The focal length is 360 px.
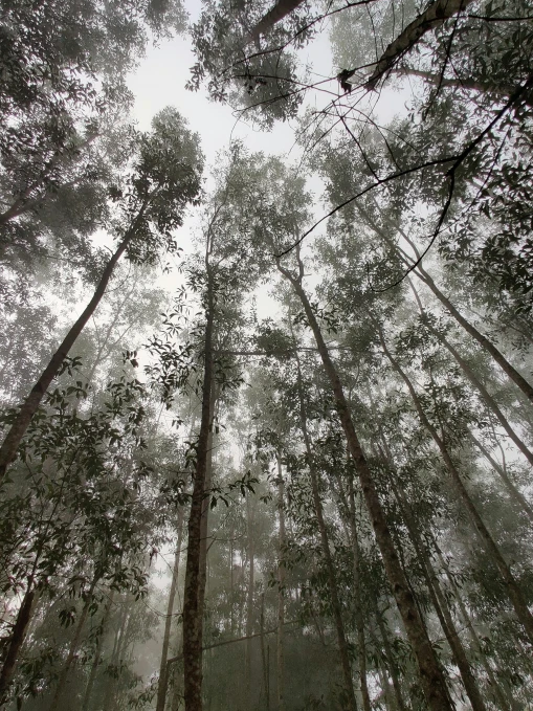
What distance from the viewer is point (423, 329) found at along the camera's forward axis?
9147mm

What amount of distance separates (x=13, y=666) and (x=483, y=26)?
11.5 m

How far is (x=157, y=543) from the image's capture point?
8.23 metres

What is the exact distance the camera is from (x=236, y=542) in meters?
19.7

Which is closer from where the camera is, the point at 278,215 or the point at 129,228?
the point at 129,228

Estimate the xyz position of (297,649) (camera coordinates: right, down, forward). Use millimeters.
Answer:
(1342, 12517, 14940)

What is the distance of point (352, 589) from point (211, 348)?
583 cm

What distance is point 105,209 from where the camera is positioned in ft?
31.4

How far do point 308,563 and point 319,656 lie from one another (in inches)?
147

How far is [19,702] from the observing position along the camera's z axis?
4230 millimetres

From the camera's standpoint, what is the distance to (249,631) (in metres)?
14.6

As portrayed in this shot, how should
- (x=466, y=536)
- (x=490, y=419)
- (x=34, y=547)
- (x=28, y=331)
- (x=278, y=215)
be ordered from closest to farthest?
(x=34, y=547) < (x=278, y=215) < (x=490, y=419) < (x=28, y=331) < (x=466, y=536)

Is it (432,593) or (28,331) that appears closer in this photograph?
(432,593)

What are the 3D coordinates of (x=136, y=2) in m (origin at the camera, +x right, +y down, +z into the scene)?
(-3.85, -10.45, 10.74)

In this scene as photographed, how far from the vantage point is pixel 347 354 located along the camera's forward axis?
10442mm

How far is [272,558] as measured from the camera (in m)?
17.2

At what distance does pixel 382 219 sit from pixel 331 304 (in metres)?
6.42

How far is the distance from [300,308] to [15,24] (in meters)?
10.1

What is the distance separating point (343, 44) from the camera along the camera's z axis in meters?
17.4

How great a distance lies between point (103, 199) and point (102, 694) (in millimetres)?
19468

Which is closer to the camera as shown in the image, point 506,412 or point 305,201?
point 305,201

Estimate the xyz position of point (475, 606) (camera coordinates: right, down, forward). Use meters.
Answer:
(5.21, 6.26, 8.78)

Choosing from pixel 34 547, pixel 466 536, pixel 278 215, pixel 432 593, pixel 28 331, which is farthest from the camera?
pixel 466 536
